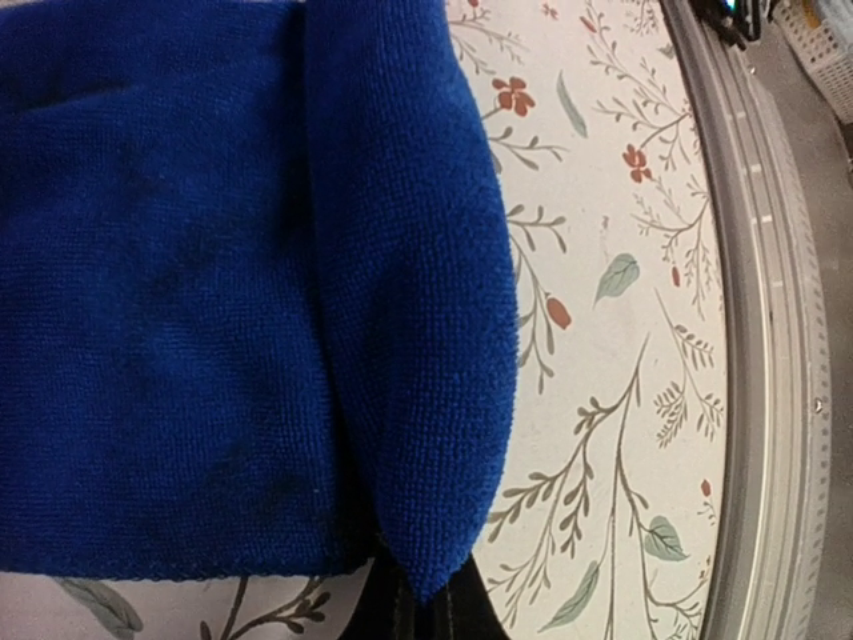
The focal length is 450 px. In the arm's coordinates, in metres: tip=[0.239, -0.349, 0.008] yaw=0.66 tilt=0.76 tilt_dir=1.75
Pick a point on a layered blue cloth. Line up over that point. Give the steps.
Layered blue cloth: at (259, 290)
Going straight down, the gripper lands at: (409, 533)
Offset right in the picture ≈ -0.038 m
Offset up in the picture ≈ 0.054 m
Picture right, in the arm's axes = (cos(yaw), sin(yaw)) = (cos(0.66), sin(0.66)) = (0.790, 0.613)
Picture up, in the arm's axes = (-sin(yaw), cos(yaw)) = (-0.613, 0.790)
Move = offset right × picture right + offset up × picture up = -0.038 × (0.790, 0.613) + 0.054 × (-0.613, 0.790) = (-0.063, 0.019) m
Goal = tip + move = (0.239, -0.349) + (-0.063, 0.019) = (0.176, -0.330) m
Length of the move = √((-0.063)² + 0.019²) = 0.066 m
Already lined up (within 0.02 m)? 0.066 ≥ 0.02, so no
